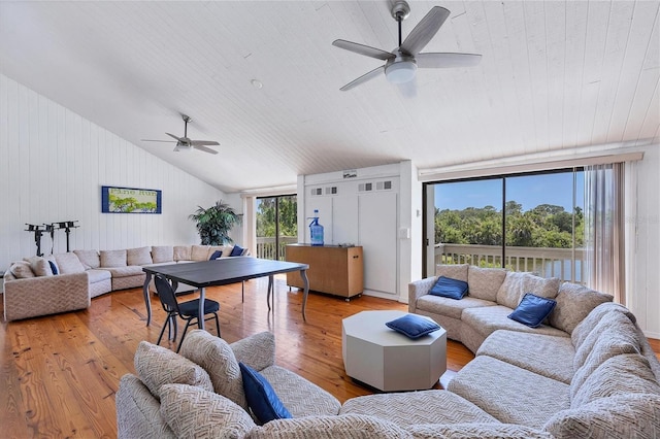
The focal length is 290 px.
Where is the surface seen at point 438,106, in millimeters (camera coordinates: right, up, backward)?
(1201, 1247, -3215)

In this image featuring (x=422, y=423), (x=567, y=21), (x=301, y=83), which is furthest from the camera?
(x=301, y=83)

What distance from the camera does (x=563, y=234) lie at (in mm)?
3797

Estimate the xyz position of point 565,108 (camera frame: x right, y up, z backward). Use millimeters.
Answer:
(2344, 1103, -2896)

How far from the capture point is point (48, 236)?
551 cm

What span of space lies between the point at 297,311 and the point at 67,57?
4.73 metres

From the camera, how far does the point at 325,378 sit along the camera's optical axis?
7.94ft

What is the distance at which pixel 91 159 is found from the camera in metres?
5.95

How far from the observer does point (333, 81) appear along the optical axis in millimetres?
3174

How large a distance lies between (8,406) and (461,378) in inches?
121

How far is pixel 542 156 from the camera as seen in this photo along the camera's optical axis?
373 cm

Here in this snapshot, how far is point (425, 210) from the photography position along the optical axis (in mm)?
4957

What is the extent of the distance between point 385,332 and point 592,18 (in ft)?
8.97

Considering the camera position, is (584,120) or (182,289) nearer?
(584,120)

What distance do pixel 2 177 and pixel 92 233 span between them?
5.25ft

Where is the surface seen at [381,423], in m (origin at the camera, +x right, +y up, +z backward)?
(0.14, -0.55, -0.79)

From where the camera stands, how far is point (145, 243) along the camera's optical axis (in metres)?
6.82

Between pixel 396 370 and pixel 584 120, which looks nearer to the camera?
pixel 396 370

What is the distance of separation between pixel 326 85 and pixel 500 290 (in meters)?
2.98

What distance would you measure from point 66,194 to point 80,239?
93 centimetres

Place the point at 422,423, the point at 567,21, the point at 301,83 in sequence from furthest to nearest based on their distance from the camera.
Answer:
1. the point at 301,83
2. the point at 567,21
3. the point at 422,423

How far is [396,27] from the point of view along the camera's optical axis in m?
2.41
